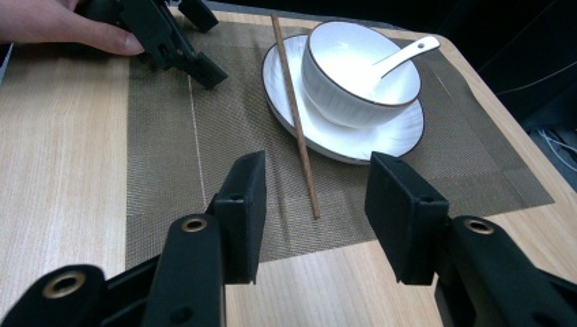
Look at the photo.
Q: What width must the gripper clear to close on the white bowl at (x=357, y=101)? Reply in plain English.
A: To grasp the white bowl at (x=357, y=101), the gripper must open about 110 millimetres.
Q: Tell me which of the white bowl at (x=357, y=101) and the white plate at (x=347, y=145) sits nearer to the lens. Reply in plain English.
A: Comparing the white bowl at (x=357, y=101) with the white plate at (x=347, y=145), the nearer to the camera is the white bowl.
